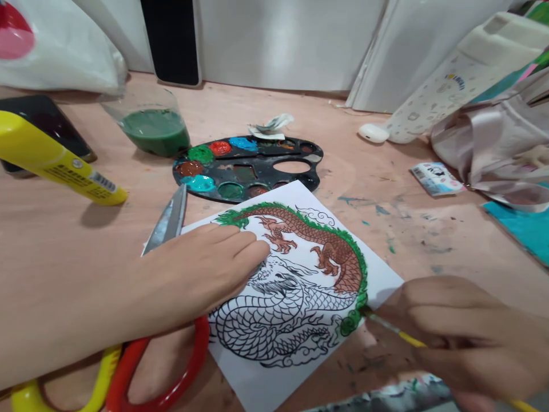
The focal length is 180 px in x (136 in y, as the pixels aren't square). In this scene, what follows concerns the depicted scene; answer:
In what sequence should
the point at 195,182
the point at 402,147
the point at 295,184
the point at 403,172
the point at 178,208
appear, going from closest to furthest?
the point at 178,208 → the point at 195,182 → the point at 295,184 → the point at 403,172 → the point at 402,147

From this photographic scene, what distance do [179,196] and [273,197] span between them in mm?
108

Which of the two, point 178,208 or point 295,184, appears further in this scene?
point 295,184

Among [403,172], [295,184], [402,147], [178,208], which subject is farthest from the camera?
[402,147]

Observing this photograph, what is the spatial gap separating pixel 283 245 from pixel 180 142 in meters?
0.212

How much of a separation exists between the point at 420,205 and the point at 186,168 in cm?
34.3

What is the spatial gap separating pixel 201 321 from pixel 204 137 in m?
0.291

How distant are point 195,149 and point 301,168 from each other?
15.2 cm

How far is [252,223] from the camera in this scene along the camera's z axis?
20.8 cm

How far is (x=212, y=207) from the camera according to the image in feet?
0.695

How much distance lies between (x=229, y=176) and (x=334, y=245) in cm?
16.9

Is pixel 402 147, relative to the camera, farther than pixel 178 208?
Yes

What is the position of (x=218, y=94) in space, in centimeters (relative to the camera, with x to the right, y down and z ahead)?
(-10.3, -27.0, 32.8)

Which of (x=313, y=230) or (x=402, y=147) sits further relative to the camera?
(x=402, y=147)

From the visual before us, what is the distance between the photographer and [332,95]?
15.82 inches

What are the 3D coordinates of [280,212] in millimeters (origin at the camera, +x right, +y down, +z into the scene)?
(7, 11, 220)

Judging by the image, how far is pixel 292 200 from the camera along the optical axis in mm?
230

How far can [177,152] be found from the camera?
0.771ft

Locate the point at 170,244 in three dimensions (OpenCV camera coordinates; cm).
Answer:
(-8.5, 4.2, 14.6)

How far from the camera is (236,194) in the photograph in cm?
22.3

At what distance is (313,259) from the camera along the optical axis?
0.656 ft

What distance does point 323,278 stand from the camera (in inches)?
7.56

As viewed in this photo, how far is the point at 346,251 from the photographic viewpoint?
0.213m
